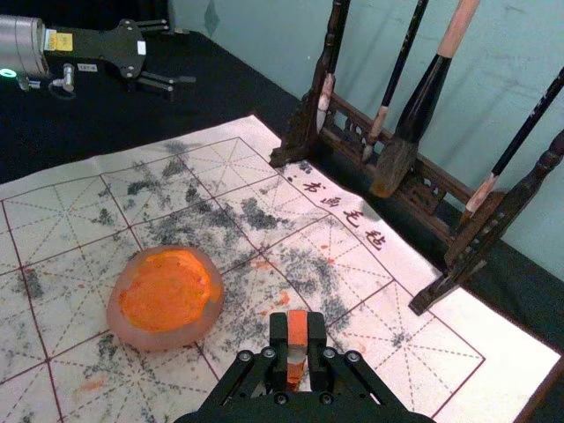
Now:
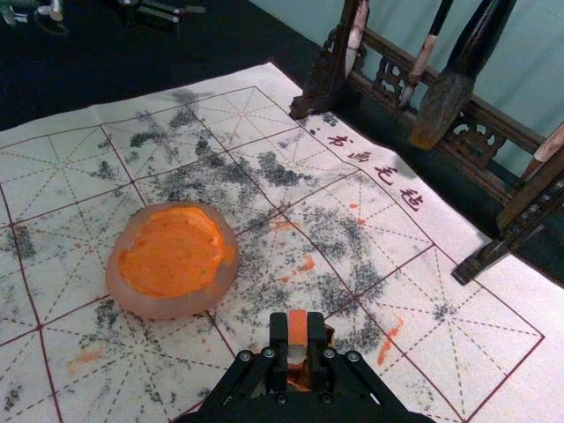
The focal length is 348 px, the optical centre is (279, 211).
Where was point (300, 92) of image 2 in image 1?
[278, 143]
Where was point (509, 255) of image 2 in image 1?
[458, 288]
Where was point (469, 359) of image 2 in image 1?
[421, 380]
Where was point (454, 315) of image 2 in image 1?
[409, 341]
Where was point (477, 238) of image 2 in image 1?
[431, 273]
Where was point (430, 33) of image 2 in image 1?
[382, 104]
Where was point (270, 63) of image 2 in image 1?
[252, 115]
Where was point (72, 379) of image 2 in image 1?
[78, 405]
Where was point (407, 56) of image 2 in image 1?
[367, 119]
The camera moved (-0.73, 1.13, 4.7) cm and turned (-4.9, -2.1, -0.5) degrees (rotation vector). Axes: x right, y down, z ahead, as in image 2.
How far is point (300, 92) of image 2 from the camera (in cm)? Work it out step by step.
Match in image 1: (278, 143)
Lens distortion: small
Without the rotation = (278, 143) rotated by (4.9, 2.1, 0.5) degrees = (292, 111)
Parallax in y = 111 − 92 = 19 px
Pixels from centre = 111 − 211 = -100 px
Depth = (focal length × move down − pixels from centre × move ahead) / parallax = (348 × 1.13 − (-100) × 4.7) / 19 = (393.24 − (-470)) / 19 = 863.24 / 19 = 45.4 cm
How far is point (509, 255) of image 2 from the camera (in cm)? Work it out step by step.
Match in image 1: (458, 288)
Lens distortion: small
Without the rotation = (458, 288) rotated by (4.9, 2.1, 0.5) degrees = (471, 260)
Parallax in x = 471 − 509 = -38 px
Pixels from centre = 471 − 279 = 192 px
Depth = (focal length × move right − pixels from centre × move ahead) / parallax = (348 × (-0.73) − 192 × 4.7) / (-38) = (-254.04 − 902.4) / (-38) = -1156.44 / (-38) = 30.4 cm
